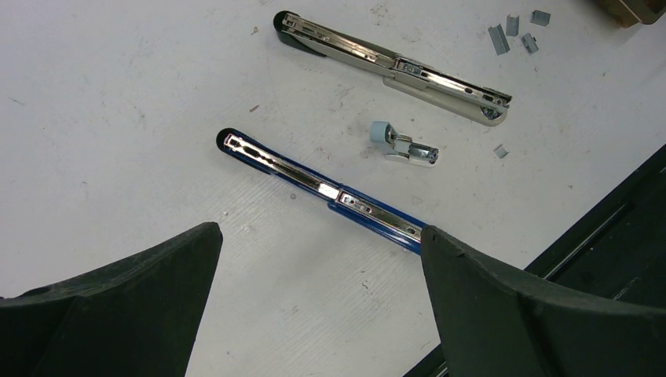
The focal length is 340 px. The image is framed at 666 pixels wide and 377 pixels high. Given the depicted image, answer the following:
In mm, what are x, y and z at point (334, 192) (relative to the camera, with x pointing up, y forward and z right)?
(0, 368, 4)

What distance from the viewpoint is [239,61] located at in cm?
39.1

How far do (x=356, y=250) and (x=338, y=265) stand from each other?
2.7 cm

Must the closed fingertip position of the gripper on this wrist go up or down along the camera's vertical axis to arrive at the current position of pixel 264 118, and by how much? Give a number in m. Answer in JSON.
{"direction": "up", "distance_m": 0.101}

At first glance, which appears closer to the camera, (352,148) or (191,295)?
(191,295)

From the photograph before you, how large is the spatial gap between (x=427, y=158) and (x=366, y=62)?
0.426ft

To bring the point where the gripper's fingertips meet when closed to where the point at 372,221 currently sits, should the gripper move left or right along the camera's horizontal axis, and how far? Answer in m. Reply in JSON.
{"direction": "right", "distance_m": 0.051}

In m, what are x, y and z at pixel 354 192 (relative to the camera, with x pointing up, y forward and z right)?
(0.001, 0.381, 0.026)

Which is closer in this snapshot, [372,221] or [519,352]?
[519,352]

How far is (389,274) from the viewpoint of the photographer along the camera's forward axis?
39.1 centimetres

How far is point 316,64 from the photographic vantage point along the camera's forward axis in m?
0.398

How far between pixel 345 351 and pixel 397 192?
19.0 centimetres

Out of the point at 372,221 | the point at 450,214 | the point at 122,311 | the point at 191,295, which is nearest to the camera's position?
the point at 122,311

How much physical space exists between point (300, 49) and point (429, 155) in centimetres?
19.4

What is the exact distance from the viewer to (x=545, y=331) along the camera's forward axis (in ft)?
0.205

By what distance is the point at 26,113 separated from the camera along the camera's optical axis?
0.371 meters

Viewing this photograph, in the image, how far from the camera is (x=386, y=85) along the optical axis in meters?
0.402

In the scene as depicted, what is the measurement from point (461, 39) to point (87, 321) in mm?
456

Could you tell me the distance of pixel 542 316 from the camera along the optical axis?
64 millimetres

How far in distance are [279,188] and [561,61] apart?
0.383m

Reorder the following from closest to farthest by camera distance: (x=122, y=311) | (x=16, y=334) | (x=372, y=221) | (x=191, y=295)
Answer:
1. (x=16, y=334)
2. (x=122, y=311)
3. (x=191, y=295)
4. (x=372, y=221)

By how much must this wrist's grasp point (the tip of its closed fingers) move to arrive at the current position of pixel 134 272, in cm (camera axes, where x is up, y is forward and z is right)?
(-0.4, -6.1, -4.6)

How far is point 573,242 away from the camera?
0.410 metres

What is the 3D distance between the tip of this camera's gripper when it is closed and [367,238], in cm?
24.9

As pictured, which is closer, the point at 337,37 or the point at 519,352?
the point at 519,352

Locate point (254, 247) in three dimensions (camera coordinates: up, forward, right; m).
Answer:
(-0.061, 0.381, -0.085)

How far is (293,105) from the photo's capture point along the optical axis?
393 mm
